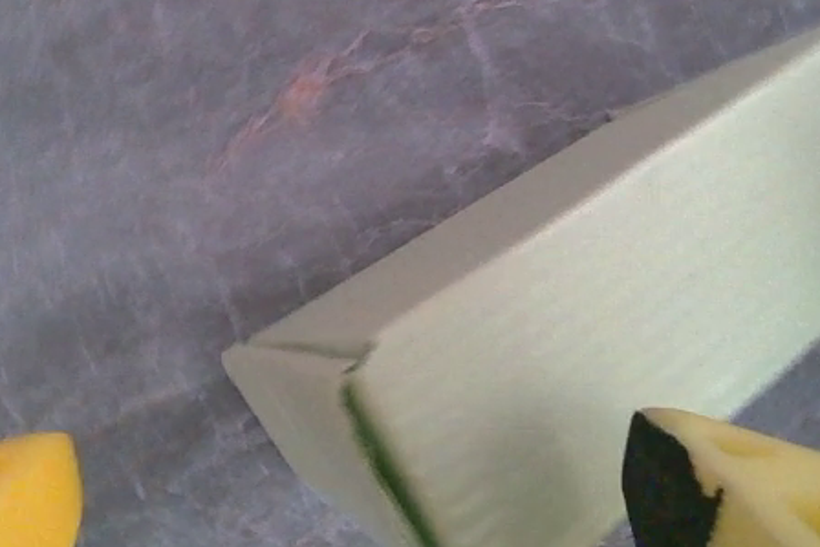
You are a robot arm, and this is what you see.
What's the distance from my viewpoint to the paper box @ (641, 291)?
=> 0.117 m
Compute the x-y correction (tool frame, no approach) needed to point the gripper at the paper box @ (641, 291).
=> Right 0.048 m, up 0.005 m
